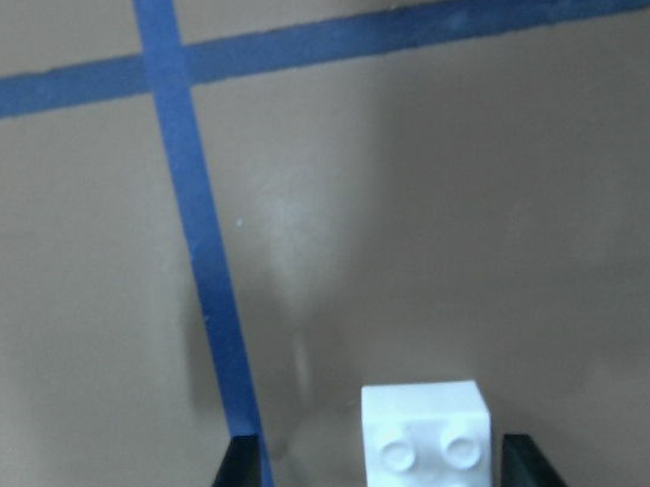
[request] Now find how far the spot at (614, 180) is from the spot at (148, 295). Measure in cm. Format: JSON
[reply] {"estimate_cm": 12.9}
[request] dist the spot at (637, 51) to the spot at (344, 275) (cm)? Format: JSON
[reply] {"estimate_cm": 9.1}
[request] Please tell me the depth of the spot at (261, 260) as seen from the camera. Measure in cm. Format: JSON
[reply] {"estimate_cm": 15.5}
